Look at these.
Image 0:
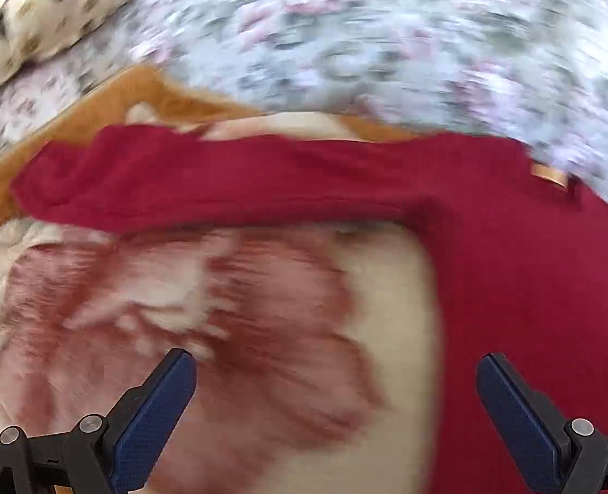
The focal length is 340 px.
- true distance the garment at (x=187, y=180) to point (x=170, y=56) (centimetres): 24.6
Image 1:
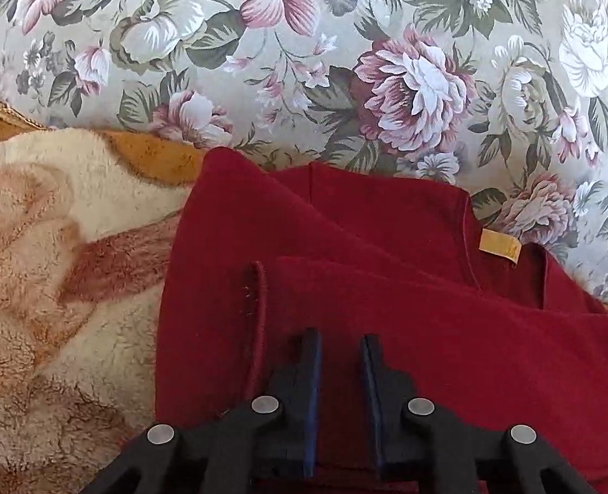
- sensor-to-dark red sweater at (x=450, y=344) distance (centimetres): 12.5
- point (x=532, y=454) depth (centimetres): 4.9
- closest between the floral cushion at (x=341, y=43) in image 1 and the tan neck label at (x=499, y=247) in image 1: floral cushion
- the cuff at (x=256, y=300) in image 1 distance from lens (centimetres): 11.0
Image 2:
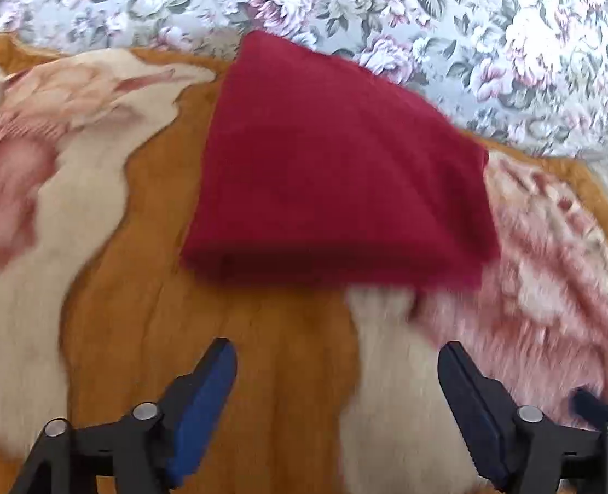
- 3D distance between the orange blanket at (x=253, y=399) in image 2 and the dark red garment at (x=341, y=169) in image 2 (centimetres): 12.2
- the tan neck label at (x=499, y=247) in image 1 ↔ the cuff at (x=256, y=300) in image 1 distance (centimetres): 19.9
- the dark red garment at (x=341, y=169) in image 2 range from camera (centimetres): 17.6
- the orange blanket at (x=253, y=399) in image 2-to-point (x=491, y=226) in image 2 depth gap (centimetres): 4.1
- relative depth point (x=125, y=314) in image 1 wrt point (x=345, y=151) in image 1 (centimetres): -10.0
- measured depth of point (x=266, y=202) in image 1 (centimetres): 13.7
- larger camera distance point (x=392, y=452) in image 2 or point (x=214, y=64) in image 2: point (x=214, y=64) in image 2
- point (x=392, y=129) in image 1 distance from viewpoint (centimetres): 20.5
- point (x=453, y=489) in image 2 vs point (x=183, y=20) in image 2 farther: point (x=183, y=20) in image 2
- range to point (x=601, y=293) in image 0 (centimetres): 21.8
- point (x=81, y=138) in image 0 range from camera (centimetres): 29.3
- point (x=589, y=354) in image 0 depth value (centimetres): 17.4
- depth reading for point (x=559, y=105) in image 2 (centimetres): 39.0
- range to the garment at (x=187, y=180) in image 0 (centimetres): 26.7
